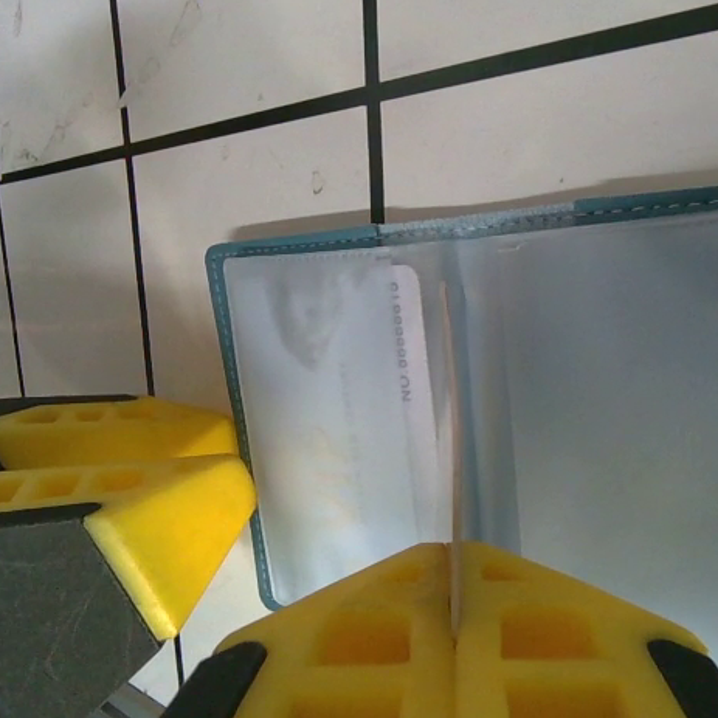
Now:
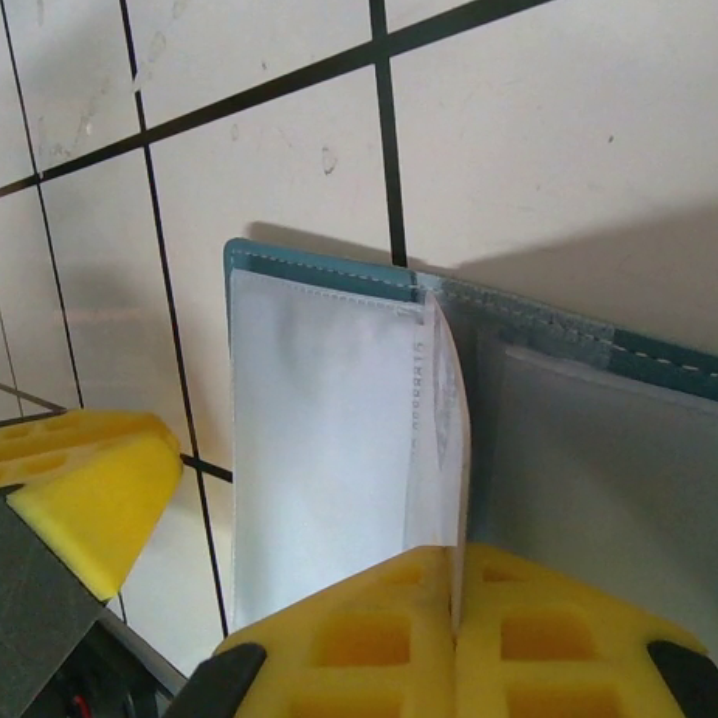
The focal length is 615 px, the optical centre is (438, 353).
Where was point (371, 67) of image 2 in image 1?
[362, 108]
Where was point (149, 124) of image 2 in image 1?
[134, 138]
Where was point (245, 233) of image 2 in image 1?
[229, 237]
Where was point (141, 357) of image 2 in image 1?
[103, 358]
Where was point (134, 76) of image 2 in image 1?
[121, 93]
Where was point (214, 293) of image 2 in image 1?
[191, 297]
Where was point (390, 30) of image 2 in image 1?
[382, 79]
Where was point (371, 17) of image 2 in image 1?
[365, 68]
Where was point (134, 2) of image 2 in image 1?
[128, 27]
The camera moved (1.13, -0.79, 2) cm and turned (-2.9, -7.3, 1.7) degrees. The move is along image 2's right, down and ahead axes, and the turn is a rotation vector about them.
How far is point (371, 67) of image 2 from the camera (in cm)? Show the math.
In image 1: (362, 108)
Lens distortion: small
Without the rotation = (362, 108) rotated by (2.9, 7.3, -1.7) degrees = (432, 75)
Disparity in x = 432 − 371 = 61 px
Pixels from centre = 432 − 438 = -6 px
Depth = (focal length × move right − pixels from centre × move ahead) ÷ disparity = (615 × 1.13 − (-6) × 2) ÷ 61 = (694.95 − (-12)) ÷ 61 = 706.95 ÷ 61 = 11.6 cm
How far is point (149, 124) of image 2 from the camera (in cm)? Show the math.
In image 1: (134, 138)
Lens distortion: small
Without the rotation = (134, 138) rotated by (2.9, 7.3, -1.7) degrees = (215, 123)
Disparity in x = 215 − 149 = 66 px
Pixels from centre = 215 − 438 = -223 px
Depth = (focal length × move right − pixels from centre × move ahead) ÷ disparity = (615 × 1.13 − (-223) × 2) ÷ 66 = (694.95 − (-446)) ÷ 66 = 1140.95 ÷ 66 = 17.3 cm
